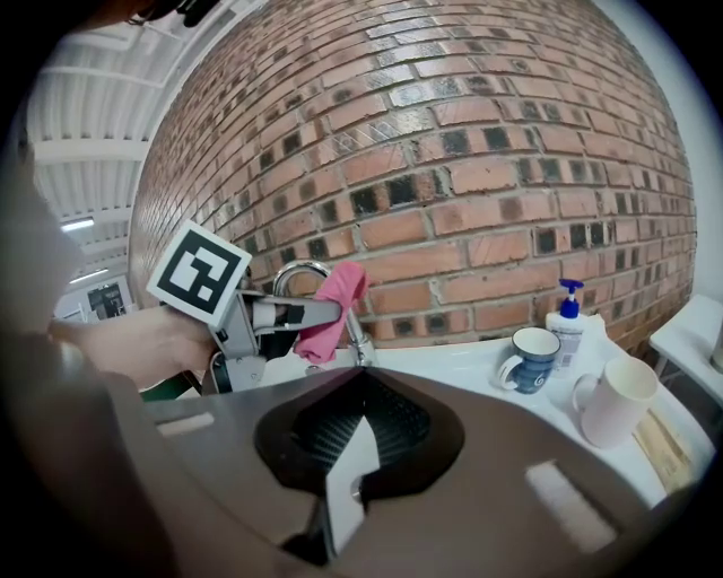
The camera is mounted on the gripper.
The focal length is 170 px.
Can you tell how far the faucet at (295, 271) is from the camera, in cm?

The faucet at (295, 271) sits about 26 cm away.

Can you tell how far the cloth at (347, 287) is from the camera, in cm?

The cloth at (347, 287) sits about 22 cm away.

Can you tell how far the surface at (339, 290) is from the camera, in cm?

The surface at (339, 290) sits about 22 cm away.

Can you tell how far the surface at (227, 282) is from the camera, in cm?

The surface at (227, 282) sits about 11 cm away.

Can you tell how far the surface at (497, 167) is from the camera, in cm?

The surface at (497, 167) sits about 20 cm away.

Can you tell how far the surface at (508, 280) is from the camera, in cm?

The surface at (508, 280) sits about 24 cm away.

